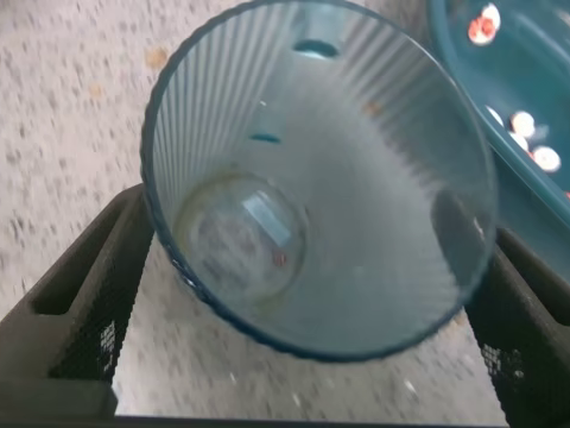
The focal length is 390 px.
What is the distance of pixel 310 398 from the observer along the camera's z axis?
0.584 feet

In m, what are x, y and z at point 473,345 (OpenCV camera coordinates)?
(0.102, 0.071, 0.213)

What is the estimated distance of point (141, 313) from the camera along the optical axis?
163 millimetres

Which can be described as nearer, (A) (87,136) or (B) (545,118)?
(A) (87,136)

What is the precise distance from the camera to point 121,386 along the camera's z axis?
154 mm

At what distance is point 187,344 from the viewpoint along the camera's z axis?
16.6 cm

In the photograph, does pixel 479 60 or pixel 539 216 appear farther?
pixel 479 60

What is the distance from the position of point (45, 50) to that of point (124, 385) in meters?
0.157

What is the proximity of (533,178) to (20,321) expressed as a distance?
0.160 metres

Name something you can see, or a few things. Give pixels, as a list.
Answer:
- cup [363, 155]

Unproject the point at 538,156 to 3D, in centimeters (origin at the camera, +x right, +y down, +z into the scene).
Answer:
(16.1, -3.7, 25.3)

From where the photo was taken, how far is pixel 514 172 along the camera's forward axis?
14.7cm

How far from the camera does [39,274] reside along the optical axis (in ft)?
0.505

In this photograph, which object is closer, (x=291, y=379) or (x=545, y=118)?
(x=291, y=379)

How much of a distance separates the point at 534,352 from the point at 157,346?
5.40 inches

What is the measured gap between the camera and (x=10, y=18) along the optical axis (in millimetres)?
174

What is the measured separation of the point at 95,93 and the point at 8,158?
0.048m

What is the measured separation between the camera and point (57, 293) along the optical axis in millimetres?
78
